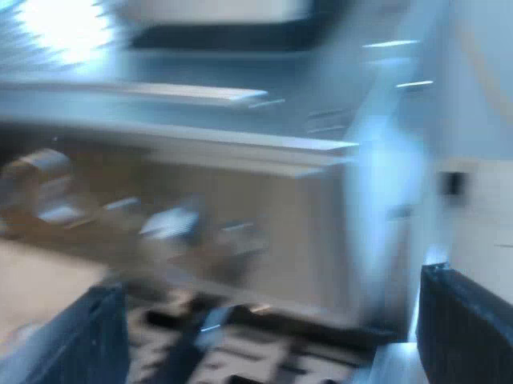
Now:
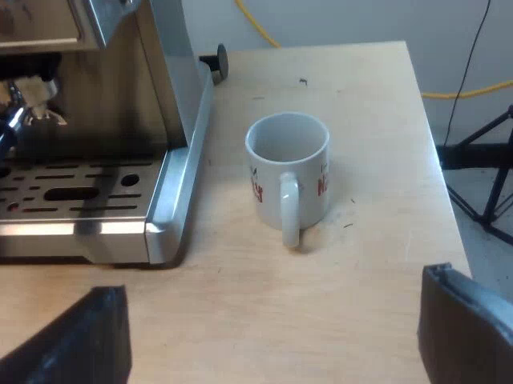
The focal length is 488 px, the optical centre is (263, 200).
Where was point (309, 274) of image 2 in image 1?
out of view
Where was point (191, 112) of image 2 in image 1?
hidden
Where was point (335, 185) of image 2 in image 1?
out of view
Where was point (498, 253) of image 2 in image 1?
out of view
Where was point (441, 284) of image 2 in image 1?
on the gripper
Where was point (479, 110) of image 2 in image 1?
out of view
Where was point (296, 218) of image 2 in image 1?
out of view
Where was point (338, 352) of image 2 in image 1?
out of view
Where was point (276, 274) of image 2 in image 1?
out of view
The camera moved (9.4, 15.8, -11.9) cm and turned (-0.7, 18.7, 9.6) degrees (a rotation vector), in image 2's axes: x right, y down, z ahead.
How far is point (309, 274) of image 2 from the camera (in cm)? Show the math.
Match in image 1: out of view, so can't triangulate
Depth by eye ≈ 46.7 cm
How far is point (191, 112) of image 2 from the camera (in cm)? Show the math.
Match in image 1: hidden, so can't triangulate
Depth by eye ≈ 55.9 cm
